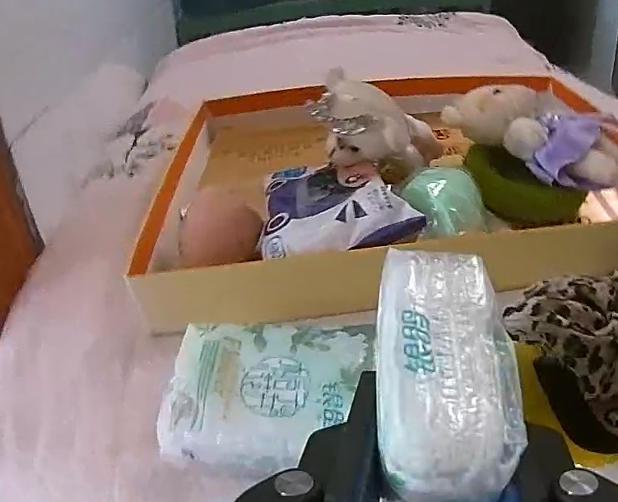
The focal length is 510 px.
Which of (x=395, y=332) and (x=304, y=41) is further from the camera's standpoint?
(x=304, y=41)

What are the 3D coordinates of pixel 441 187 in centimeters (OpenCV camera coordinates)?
(6.2, -3.0, 23.1)

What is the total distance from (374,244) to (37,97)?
11.63 inches

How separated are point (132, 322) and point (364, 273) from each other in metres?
0.117

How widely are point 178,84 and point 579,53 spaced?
2392 mm

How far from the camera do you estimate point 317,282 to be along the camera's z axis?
0.214 metres

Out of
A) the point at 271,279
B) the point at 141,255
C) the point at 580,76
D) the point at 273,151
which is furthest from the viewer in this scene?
the point at 580,76

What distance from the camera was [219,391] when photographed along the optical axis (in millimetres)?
168

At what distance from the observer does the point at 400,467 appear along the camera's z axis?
7.6cm

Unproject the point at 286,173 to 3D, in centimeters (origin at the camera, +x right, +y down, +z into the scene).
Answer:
(-1.4, -4.5, 29.3)

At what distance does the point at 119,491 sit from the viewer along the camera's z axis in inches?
6.39

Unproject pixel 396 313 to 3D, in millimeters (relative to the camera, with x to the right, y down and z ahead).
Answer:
(17, 12, 96)

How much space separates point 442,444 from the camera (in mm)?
74

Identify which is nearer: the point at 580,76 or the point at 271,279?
the point at 271,279

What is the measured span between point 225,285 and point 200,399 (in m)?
0.058

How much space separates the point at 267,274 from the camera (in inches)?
8.27

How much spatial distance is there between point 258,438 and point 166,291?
0.085m

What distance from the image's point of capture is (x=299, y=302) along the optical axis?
0.220 m

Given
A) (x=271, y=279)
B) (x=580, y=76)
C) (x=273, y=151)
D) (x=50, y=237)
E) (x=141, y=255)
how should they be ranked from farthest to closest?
(x=580, y=76) → (x=273, y=151) → (x=50, y=237) → (x=141, y=255) → (x=271, y=279)

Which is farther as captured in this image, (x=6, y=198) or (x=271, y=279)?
(x=6, y=198)

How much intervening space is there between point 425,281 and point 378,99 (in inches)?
6.31

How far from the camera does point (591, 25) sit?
214.4cm

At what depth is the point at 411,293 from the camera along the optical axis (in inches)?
3.91
